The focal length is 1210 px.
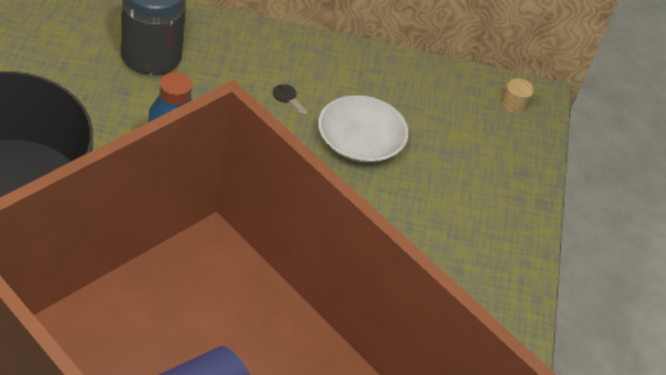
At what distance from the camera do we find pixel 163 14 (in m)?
1.26

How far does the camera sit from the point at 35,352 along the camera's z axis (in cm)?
89.3

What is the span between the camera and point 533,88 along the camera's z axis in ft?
4.47

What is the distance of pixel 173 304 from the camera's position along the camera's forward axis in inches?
44.24

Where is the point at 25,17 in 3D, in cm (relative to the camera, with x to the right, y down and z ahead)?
(-35.0, -19.3, 135.7)

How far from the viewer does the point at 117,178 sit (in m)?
1.04

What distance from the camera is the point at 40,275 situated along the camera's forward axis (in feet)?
3.46

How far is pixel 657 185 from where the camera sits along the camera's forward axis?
2248 millimetres

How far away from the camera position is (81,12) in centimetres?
137.6

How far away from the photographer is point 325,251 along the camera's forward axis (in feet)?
3.56
